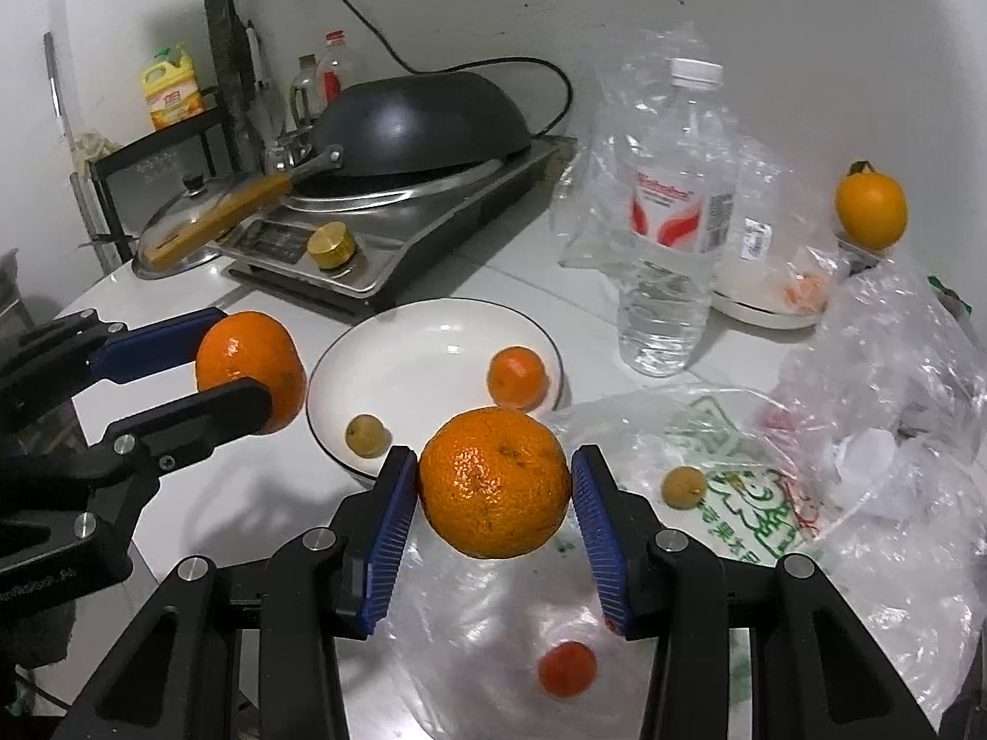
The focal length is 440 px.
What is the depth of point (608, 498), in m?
0.093
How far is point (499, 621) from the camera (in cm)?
19.0
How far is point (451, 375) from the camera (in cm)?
33.0
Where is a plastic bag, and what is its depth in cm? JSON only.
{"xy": [469, 625], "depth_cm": 18.8}
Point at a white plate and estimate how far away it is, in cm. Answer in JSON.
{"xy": [414, 364], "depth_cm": 34.1}
